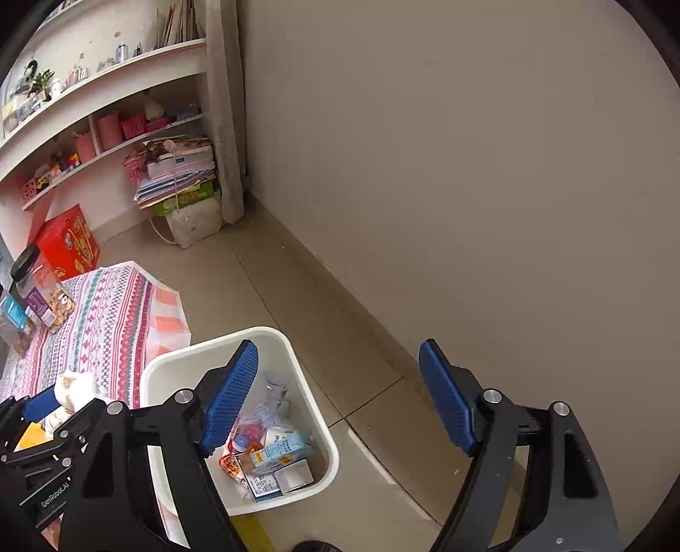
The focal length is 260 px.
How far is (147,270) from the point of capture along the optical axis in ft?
2.59

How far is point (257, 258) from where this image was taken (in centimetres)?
83.7

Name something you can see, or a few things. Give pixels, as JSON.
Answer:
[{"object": "red box", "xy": [68, 242]}]

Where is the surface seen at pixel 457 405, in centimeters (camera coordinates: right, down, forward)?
(3.9, 4.3, 7.4)

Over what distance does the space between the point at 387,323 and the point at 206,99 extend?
93.5cm

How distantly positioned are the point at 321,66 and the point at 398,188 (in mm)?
303

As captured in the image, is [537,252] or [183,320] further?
[183,320]

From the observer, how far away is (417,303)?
45.3 centimetres

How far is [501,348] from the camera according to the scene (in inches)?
12.91

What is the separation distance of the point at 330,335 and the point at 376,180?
38.1cm

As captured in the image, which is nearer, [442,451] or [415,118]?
[415,118]

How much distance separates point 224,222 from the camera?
945 millimetres

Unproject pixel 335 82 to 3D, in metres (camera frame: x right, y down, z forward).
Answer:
(-0.010, -0.364, 0.389)

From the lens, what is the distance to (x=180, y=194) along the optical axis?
0.76 meters

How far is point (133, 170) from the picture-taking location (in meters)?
0.76

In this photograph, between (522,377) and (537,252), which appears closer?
(537,252)

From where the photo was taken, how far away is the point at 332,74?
1.264ft

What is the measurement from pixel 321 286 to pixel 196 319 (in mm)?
372
